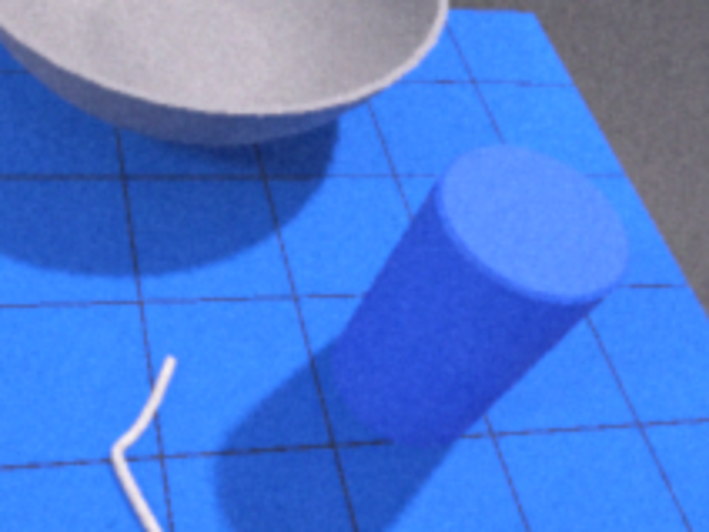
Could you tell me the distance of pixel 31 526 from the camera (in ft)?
0.719

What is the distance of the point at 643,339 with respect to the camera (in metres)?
0.331

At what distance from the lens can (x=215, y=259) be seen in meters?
0.289

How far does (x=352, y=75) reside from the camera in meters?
0.329
